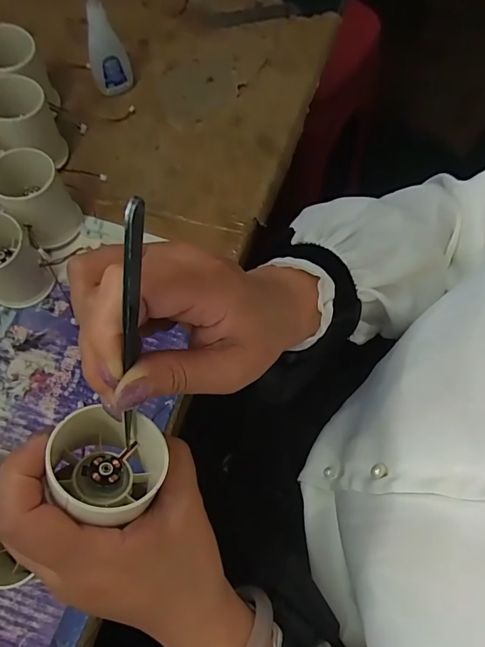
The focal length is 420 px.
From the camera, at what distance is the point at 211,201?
1.329 ft

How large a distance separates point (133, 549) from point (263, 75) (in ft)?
1.468

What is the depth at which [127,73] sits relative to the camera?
45.2 cm

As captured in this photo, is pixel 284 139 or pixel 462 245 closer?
pixel 462 245

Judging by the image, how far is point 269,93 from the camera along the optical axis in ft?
1.499

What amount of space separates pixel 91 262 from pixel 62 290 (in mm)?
201

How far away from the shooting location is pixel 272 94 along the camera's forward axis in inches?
17.93

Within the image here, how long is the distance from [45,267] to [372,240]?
9.96 inches

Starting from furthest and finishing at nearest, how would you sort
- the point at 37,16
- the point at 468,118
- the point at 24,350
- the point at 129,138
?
the point at 468,118 > the point at 37,16 > the point at 129,138 > the point at 24,350

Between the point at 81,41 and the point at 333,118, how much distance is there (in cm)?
95.8

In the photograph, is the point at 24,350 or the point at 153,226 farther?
the point at 153,226

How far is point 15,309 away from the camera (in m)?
0.359

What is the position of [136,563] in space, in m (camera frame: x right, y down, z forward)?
(-0.047, 0.106, 0.164)

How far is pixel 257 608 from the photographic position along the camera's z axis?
21.0cm

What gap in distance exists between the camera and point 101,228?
39.3cm

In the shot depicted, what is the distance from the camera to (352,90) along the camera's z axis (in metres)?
1.205

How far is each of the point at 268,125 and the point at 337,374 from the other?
0.248 metres

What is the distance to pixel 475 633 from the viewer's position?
0.492ft

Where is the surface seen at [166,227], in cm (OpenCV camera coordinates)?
(-6.5, -7.4, 39.1)

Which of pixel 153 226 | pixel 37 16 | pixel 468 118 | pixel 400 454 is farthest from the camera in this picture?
pixel 468 118

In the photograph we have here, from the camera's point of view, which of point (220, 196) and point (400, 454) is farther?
point (220, 196)

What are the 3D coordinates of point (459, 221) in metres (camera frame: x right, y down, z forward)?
(0.155, -0.065, 0.312)

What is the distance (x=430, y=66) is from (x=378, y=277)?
1.125 metres
